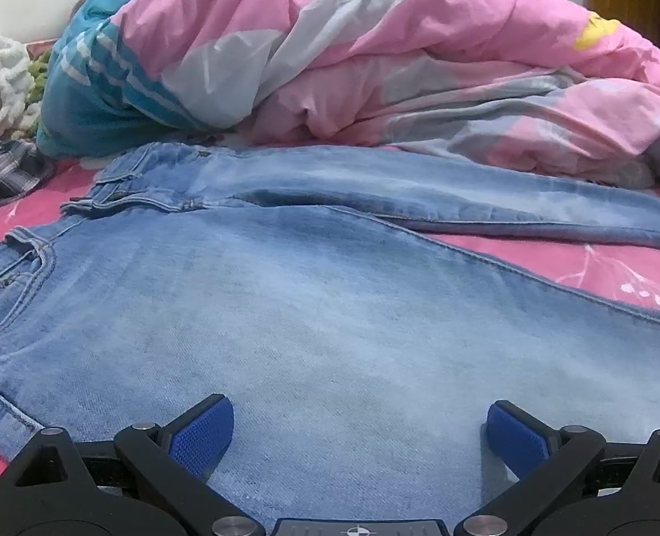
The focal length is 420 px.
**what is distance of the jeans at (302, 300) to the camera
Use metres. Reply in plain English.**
The depth of the jeans at (302, 300) is 0.198 metres.

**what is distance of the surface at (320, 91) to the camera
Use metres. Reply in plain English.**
The depth of the surface at (320, 91) is 0.443 metres.

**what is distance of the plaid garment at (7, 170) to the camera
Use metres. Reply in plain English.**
The depth of the plaid garment at (7, 170) is 0.373 metres.

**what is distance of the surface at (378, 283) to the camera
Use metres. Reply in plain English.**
The depth of the surface at (378, 283) is 0.213 metres.

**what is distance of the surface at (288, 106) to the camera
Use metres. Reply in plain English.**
The depth of the surface at (288, 106) is 0.446 metres.

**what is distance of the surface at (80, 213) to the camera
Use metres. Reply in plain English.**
The depth of the surface at (80, 213) is 0.290 metres.

